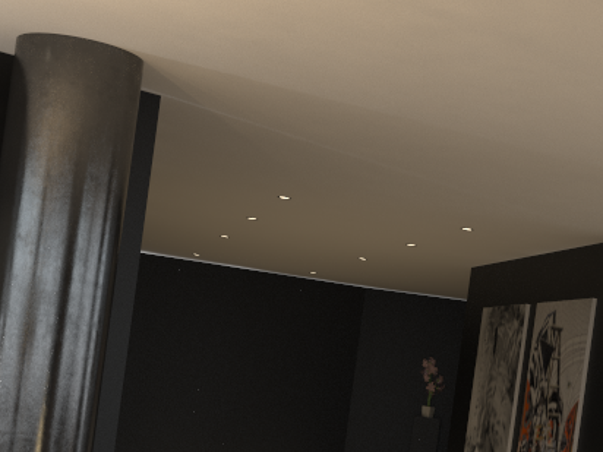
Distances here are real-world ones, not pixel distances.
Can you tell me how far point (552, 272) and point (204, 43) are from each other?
564 centimetres

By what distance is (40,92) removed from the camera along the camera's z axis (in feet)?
18.8

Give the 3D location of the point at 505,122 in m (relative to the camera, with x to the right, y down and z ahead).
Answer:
(0.95, -0.48, 6.08)

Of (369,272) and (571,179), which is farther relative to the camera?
(369,272)

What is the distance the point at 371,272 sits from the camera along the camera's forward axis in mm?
14875

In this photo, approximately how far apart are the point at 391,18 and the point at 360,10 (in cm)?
11

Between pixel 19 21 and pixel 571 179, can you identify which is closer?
pixel 19 21

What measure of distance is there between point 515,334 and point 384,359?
6030 millimetres

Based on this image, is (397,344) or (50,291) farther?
(397,344)

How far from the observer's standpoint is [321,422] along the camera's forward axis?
16789mm

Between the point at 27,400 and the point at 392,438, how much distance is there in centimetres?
1162

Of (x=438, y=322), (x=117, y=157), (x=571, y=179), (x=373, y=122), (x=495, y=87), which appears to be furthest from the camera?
(x=438, y=322)

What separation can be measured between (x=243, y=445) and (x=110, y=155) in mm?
11223

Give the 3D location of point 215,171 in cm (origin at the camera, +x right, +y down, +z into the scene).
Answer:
(-57, -35, 897)

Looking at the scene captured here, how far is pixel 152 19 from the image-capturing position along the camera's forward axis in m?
5.27

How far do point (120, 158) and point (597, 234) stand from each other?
4.48 meters

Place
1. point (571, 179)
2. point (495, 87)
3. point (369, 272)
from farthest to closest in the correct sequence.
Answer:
point (369, 272), point (571, 179), point (495, 87)

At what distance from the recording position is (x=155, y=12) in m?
5.16

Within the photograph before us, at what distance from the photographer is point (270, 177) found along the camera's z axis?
886 cm

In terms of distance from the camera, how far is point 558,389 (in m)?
9.82

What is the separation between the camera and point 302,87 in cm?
602

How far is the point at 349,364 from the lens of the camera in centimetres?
1692

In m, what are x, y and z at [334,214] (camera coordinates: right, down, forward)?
(0.26, -0.09, 10.25)
